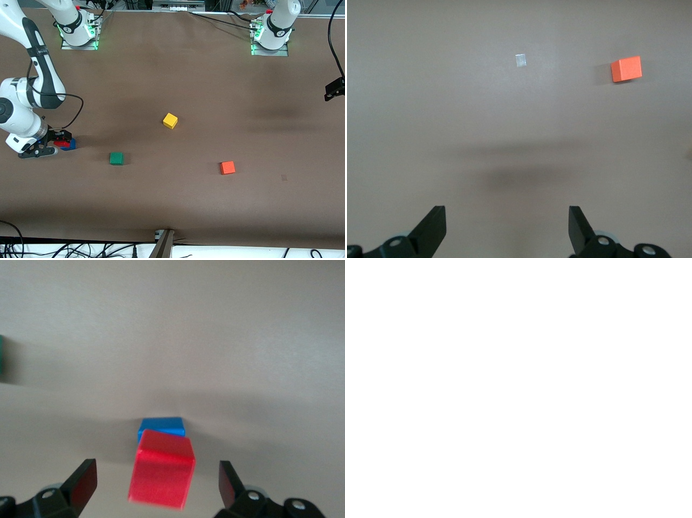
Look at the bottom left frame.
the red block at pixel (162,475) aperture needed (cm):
4.9
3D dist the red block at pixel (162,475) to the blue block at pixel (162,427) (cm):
6.3
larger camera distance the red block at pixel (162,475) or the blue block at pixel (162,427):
blue block
